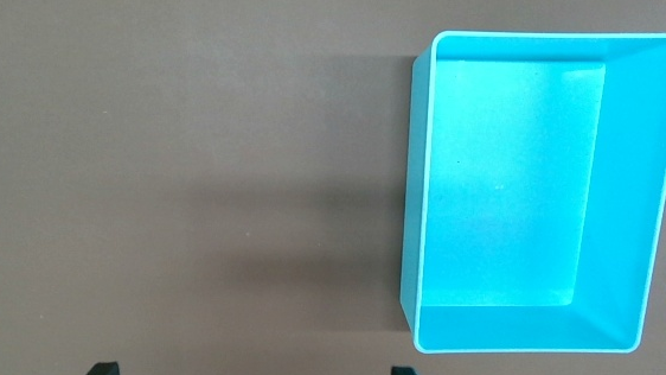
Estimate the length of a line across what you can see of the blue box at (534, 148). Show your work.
Physical size ~ 31.9 cm
Edge pixels: (531, 350), (536, 34)
Apparent size = sqrt((536 - 531)**2 + (350 - 34)**2) = 316 px
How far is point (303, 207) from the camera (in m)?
0.55
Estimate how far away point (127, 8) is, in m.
0.51
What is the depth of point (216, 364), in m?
0.59
